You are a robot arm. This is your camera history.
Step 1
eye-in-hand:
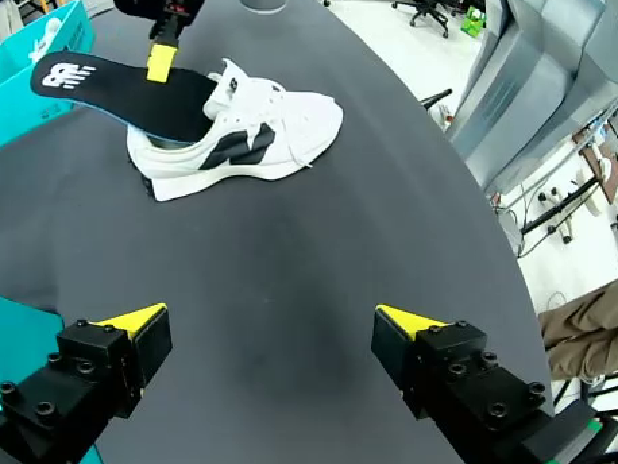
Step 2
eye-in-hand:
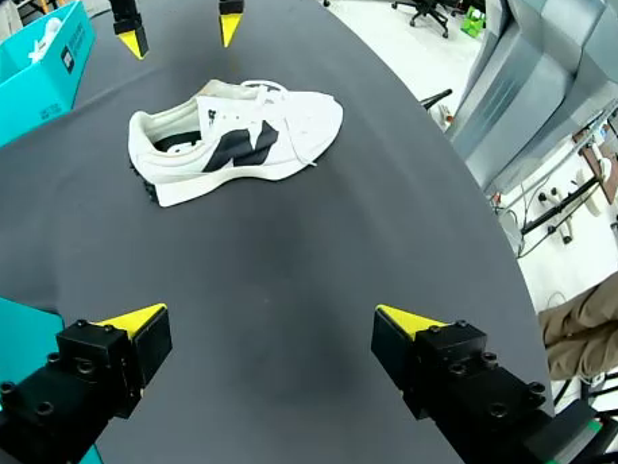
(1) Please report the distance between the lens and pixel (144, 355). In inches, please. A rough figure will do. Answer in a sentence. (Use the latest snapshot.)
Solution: That's 3 inches.
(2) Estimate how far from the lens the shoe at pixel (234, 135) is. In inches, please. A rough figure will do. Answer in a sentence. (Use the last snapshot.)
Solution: It's roughly 12 inches from the lens.
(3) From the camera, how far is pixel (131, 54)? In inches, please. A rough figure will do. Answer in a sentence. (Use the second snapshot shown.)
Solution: I'd say 18 inches.
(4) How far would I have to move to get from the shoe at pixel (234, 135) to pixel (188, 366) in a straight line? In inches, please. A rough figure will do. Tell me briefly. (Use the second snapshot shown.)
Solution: 10 inches or so.
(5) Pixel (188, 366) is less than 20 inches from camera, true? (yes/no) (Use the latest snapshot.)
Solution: yes
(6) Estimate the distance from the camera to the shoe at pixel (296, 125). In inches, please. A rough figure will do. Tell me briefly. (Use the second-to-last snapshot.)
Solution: Looks like 13 inches.
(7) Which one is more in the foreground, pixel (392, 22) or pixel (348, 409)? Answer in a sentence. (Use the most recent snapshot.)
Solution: Pixel (348, 409) is the nearer one.
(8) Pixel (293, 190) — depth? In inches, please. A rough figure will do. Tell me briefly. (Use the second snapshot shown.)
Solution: 14 inches or so.
